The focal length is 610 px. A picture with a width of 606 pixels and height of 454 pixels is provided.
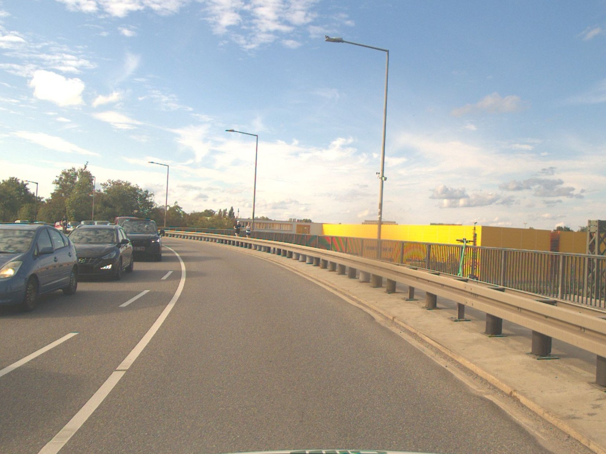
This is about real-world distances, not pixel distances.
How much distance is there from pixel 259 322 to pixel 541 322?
4.70m

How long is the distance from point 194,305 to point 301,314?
2.32m

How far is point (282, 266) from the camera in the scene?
22859 mm

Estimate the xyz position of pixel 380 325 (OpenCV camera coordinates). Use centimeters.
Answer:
(119, 144, 938)

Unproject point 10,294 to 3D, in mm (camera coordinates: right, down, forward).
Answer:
(-4850, 1073, 10176)

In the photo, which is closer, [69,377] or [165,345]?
[69,377]

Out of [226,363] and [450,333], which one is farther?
[450,333]

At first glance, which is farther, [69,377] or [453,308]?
[453,308]

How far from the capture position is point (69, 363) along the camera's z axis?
6.77 m

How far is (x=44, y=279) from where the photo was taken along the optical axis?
1139 cm

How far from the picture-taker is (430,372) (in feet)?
21.2

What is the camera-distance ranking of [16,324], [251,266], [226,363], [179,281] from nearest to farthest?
[226,363]
[16,324]
[179,281]
[251,266]

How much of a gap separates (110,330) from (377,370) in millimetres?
4389

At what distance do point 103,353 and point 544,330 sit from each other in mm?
4936

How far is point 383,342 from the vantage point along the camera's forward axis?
26.5 feet

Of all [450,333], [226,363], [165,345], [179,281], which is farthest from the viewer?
[179,281]

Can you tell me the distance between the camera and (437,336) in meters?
8.12

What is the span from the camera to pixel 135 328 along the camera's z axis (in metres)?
9.00

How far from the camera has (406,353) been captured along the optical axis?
734 centimetres

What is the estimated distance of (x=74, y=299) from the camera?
1252 cm

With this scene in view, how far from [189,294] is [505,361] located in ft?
27.3

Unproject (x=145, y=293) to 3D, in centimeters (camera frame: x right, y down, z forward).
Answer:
(-356, 143, 1385)

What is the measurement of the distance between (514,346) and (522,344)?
0.57ft
